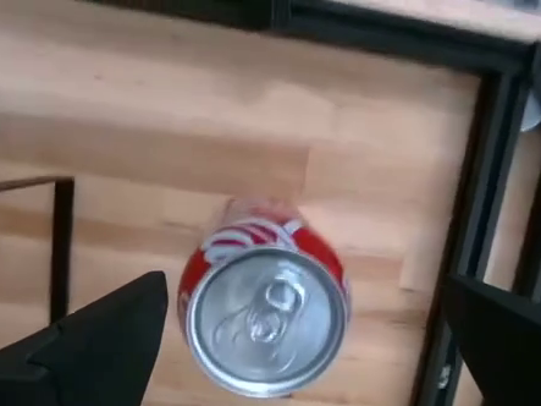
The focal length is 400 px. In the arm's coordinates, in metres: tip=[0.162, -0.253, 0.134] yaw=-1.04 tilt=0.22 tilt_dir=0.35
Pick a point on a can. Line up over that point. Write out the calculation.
Can: at (263, 294)
Going straight down, the gripper lands at: (301, 257)
Offset right in the image ≈ -0.014 m
Offset up in the image ≈ -0.014 m
Image right, in the arm's axes = (cos(yaw), sin(yaw)) = (cos(-1.04), sin(-1.04)) = (0.506, -0.862)
Image up, in the arm's axes = (-sin(yaw), cos(yaw)) = (0.862, 0.506)
Move = offset right × image right + offset up × image up = -0.014 × (0.506, -0.862) + (-0.014) × (0.862, 0.506) = (-0.019, 0.005) m
New position = tip + move = (0.162, -0.253) + (-0.019, 0.005) = (0.143, -0.248) m
Length of the move = √((-0.019)² + 0.005²) = 0.01965 m
Lined up before moving (within 0.02 m)? 0.01965 < 0.02, so yes
